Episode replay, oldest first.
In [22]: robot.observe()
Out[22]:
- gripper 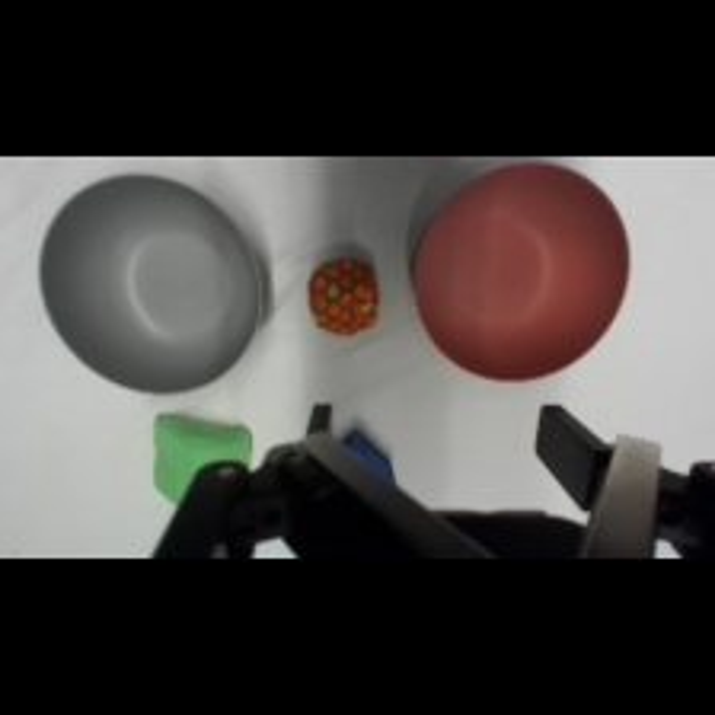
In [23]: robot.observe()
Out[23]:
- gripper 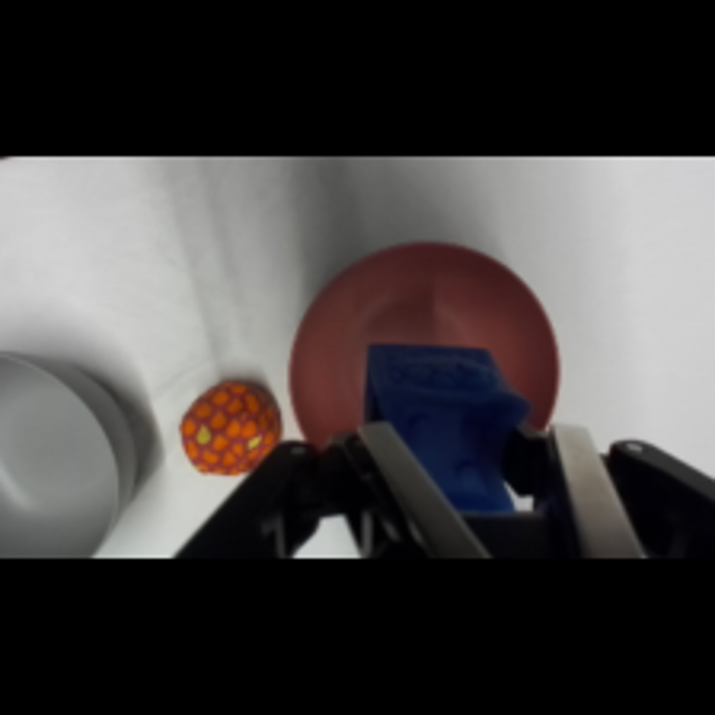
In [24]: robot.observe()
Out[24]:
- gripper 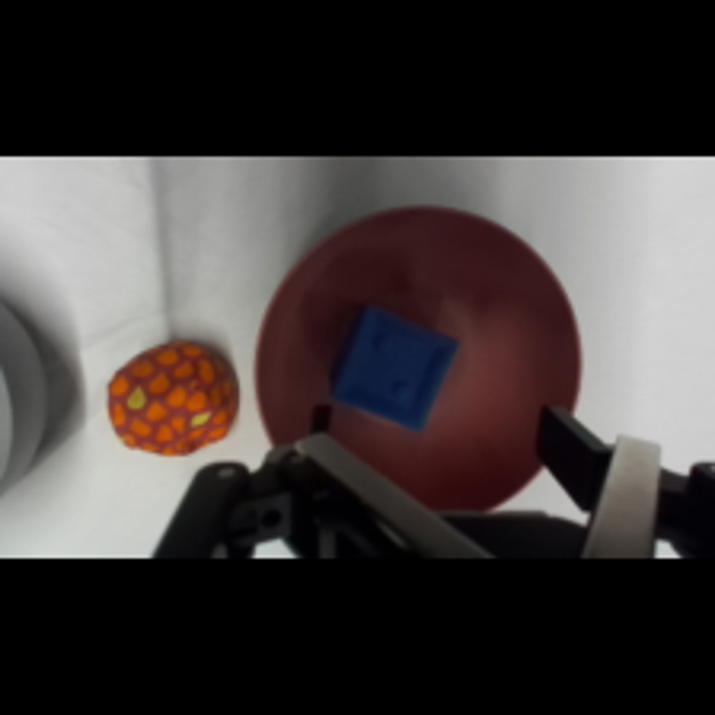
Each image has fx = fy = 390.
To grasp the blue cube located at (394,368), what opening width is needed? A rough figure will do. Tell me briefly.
6 centimeters
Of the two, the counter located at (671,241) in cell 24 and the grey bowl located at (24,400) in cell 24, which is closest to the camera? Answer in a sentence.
The grey bowl is in front.
